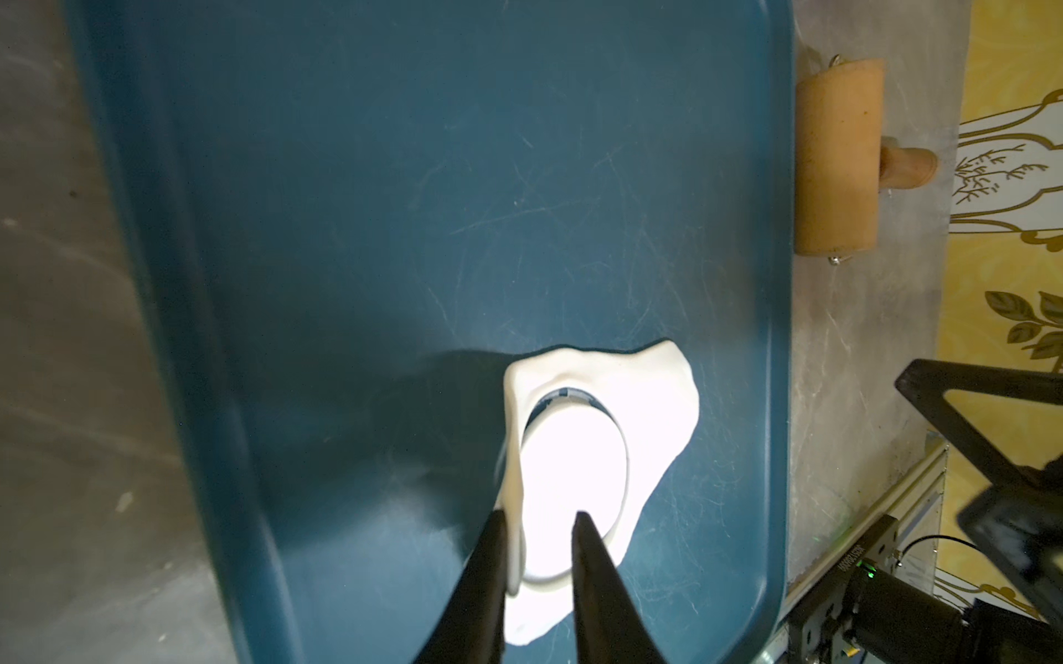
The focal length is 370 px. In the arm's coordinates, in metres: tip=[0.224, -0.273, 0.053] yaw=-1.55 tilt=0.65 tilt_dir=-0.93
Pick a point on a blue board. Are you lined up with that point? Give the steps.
Blue board: pixel (422, 190)
Spot straight below the gripper: (472, 463)
Gap right in the picture ~ -0.014 m
Gap up in the picture ~ 0.086 m
Picture right, in the arm's axes = (cos(yaw), sin(yaw)) = (cos(-1.55), sin(-1.55)) = (0.021, -1.000)
Picture up, in the arm's axes = (-sin(yaw), cos(yaw)) = (1.000, 0.021)
Move = gap right * picture right + gap up * picture up = -0.014 * (0.021, -1.000) + 0.086 * (1.000, 0.021) = (0.086, 0.016) m
Target = tip + move = (0.224, -0.273) + (0.086, 0.016) = (0.310, -0.257) m
Length of the move = sqrt(0.086**2 + 0.016**2) = 0.087 m
Lined up (within 0.02 m)? 0.087 >= 0.02, so no
